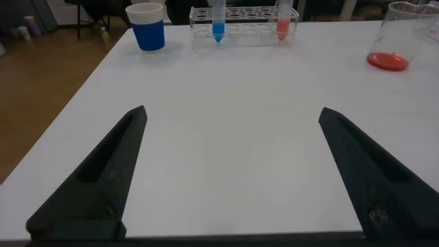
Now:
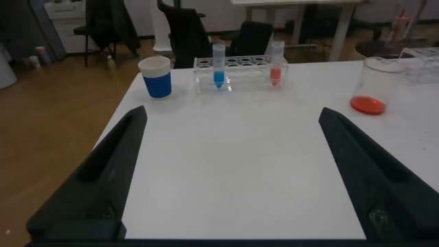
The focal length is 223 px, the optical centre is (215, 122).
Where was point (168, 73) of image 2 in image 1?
[160, 21]
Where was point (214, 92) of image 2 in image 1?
[213, 47]
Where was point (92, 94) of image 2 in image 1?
[86, 67]
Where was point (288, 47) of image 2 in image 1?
hidden
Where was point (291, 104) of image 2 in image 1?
[299, 60]
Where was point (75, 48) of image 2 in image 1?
[67, 19]
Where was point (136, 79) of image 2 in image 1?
[125, 34]
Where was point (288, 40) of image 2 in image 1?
hidden
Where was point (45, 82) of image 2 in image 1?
[35, 54]
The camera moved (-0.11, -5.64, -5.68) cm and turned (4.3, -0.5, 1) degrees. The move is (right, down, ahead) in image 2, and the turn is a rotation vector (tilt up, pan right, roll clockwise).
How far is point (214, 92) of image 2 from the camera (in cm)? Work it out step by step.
In image 1: (213, 47)
Lens distortion: small
Corrected for the turn = (213, 47) rotated by (-4.3, 0.5, -1) degrees = (214, 65)
Parallax in y = 65 - 92 = -27 px
Pixels from centre = 65 - 122 = -57 px
Depth = (focal length * move down - pixels from centre * move ahead) / parallax = (223 * (-5.64) - (-57) * (-5.68)) / (-27) = (-1257.72 - 323.76) / (-27) = -1581.48 / (-27) = 58.6 cm
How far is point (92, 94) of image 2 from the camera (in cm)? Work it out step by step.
In image 1: (86, 67)
Lens distortion: small
Corrected for the turn = (86, 67) rotated by (-4.3, 0.5, -1) degrees = (90, 87)
Parallax in y = 87 - 94 = -7 px, too small to triangulate
Estimated depth: about 207.5 cm
